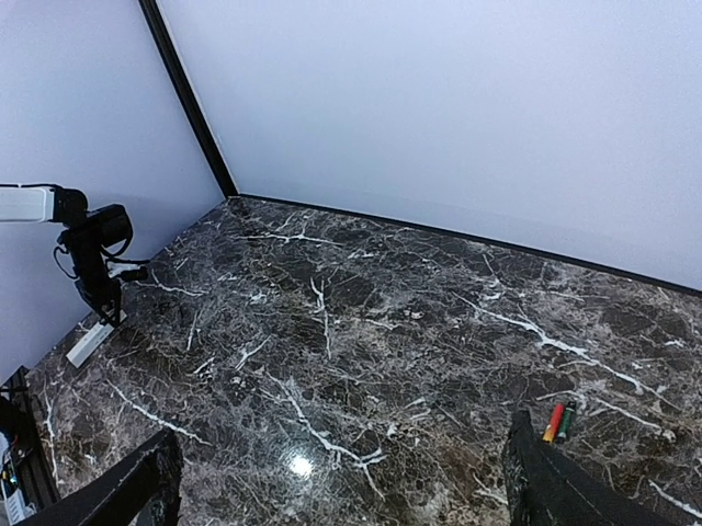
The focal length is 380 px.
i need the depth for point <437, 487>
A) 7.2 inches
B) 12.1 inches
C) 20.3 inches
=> B) 12.1 inches
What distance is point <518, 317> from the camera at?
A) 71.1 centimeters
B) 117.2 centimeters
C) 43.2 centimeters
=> C) 43.2 centimeters
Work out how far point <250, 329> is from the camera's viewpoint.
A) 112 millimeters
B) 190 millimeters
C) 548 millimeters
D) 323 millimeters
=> C) 548 millimeters
